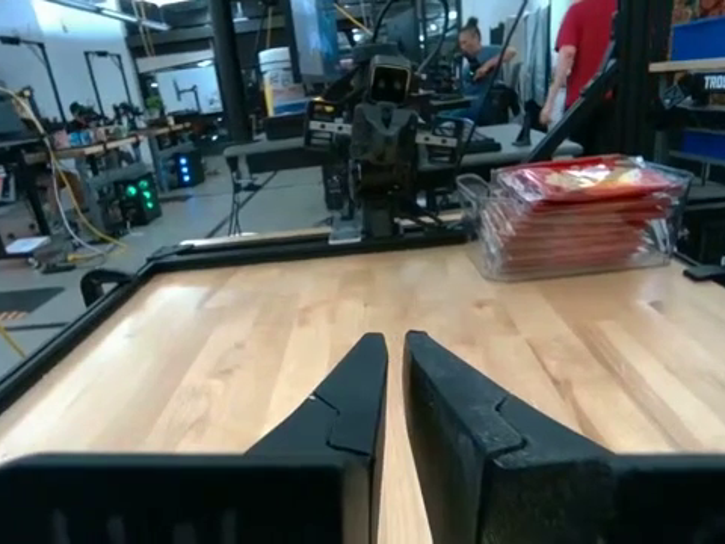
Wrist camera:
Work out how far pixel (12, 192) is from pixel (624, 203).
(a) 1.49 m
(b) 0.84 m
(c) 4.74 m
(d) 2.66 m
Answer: c
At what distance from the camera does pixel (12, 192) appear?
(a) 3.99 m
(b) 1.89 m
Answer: a
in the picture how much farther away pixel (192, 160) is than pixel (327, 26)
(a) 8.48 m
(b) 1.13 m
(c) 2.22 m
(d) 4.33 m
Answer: d
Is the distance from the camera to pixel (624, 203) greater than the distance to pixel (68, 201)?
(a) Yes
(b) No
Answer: b
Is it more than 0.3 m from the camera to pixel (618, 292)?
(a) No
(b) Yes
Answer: b
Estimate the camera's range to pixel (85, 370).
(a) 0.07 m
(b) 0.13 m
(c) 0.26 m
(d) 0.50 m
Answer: d
